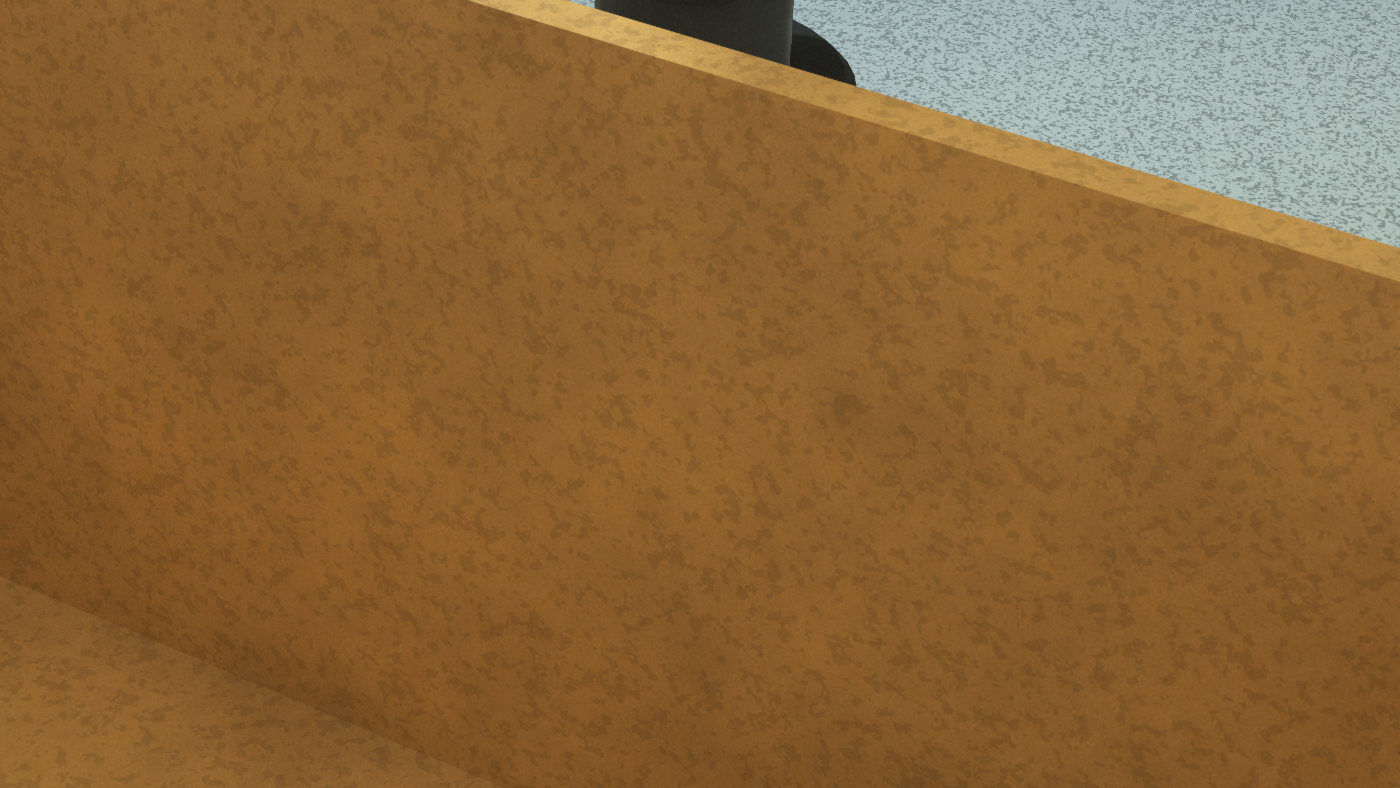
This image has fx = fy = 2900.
The camera is separated from the surface at (896, 341) by 59 cm.
The surface at (117, 551) appears at a camera distance of 76 cm.
From the viewpoint of this photo, the surface at (823, 513) is 63 cm away.
The depth of the surface at (133, 275) is 70 cm.
The distance from the camera to the surface at (378, 535) is 70 cm.
